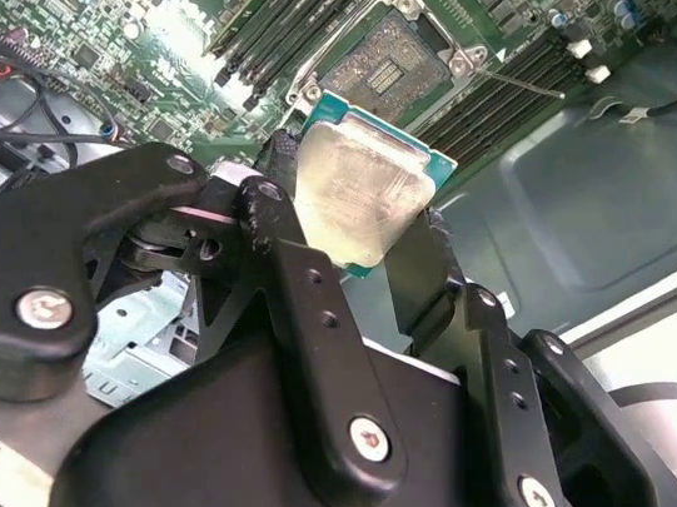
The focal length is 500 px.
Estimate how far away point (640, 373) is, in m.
0.341
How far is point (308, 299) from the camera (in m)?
0.081
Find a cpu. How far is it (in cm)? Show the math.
Pixel: (359, 199)
Edges: (296, 155), (410, 221)
Span in pixels = √((410 - 296)² + (221 - 155)²) = 132 px
Physical span ≈ 4.1 cm
Distance = focal length × physical span / span in pixels = 500 × 4.1 / 132 = 15.5 cm
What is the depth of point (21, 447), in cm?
5.4
